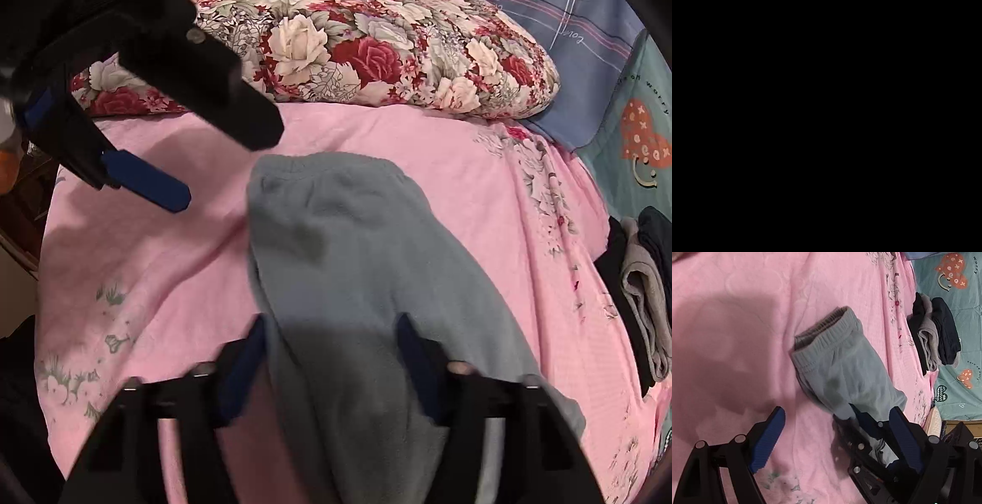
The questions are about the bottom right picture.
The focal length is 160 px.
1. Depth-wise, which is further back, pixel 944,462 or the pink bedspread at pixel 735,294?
The pink bedspread at pixel 735,294.
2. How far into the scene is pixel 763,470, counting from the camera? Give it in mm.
106 mm.
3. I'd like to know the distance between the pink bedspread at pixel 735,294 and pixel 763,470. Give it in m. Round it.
0.15 m.
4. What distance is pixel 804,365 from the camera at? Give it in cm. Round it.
14 cm.
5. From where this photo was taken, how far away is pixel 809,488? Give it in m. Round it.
0.14 m.
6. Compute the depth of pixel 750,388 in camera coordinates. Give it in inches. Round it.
4 in.
